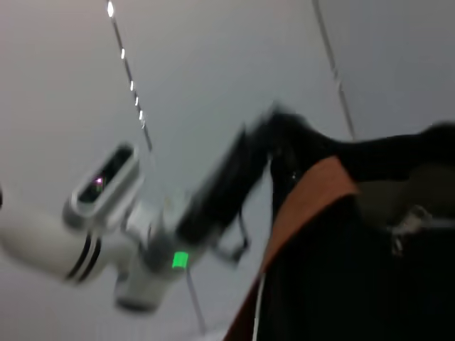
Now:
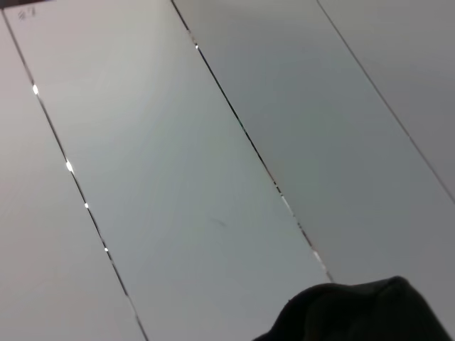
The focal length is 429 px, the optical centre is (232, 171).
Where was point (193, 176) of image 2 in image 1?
[240, 25]
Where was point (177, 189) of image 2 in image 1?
[219, 37]
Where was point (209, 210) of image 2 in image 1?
[249, 69]
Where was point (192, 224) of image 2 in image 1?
[228, 81]
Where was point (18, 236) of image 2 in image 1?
[43, 55]
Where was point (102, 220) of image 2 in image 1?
[132, 56]
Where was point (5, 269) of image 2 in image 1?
[27, 87]
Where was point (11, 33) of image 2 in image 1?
out of view
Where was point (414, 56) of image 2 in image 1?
out of view
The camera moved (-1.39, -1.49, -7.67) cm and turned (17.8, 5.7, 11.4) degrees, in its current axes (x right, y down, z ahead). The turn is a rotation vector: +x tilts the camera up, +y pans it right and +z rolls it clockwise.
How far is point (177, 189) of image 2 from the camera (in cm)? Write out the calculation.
Match in image 1: (219, 37)
Lens distortion: small
With the camera's turn undone = (219, 37) rotated by (-17.8, -5.7, -11.4) degrees = (165, 182)
Disparity in x = 165 - 177 = -12 px
Pixels from centre = 165 - 232 = -67 px
Depth = (focal length * move right - pixels from centre * move ahead) / disparity = (429 * (-1.39) - (-67) * (-7.67)) / (-12) = (-596.31 - 513.89) / (-12) = -1110.2 / (-12) = 92.5 cm
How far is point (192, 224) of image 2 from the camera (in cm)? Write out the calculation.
Match in image 1: (228, 81)
Lens distortion: small
With the camera's turn undone = (228, 81) rotated by (-17.8, -5.7, -11.4) degrees = (181, 222)
Disparity in x = 181 - 192 = -11 px
Pixels from centre = 181 - 232 = -51 px
Depth = (focal length * move right - pixels from centre * move ahead) / disparity = (429 * (-1.39) - (-51) * (-7.67)) / (-11) = (-596.31 - 391.17) / (-11) = -987.48 / (-11) = 89.8 cm
